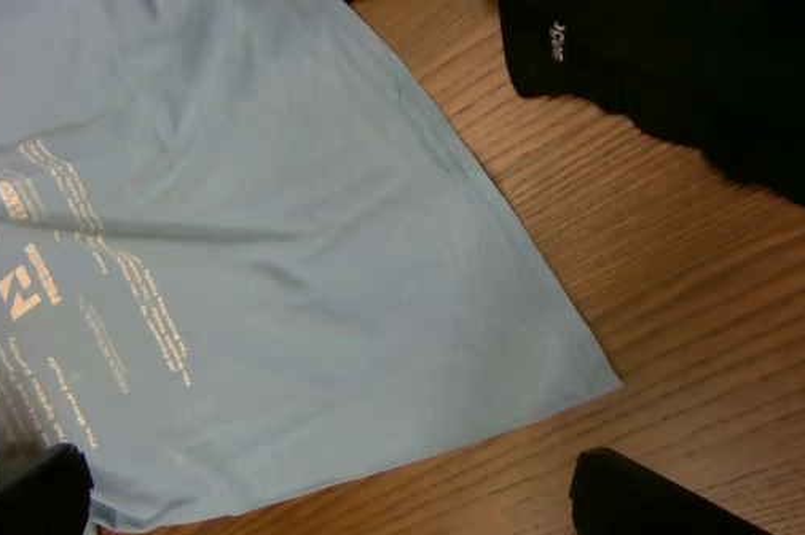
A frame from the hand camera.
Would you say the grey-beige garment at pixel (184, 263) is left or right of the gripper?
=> Left
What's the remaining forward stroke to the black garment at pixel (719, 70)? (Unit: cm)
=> About 16.4 cm
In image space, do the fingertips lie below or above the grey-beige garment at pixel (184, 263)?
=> Below
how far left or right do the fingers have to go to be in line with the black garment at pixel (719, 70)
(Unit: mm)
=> Right: 164 mm
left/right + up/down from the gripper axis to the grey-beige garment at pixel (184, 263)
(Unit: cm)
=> Left: 10.7 cm, then down: 7.0 cm
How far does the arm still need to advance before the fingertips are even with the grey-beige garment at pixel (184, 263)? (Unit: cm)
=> About 27.4 cm
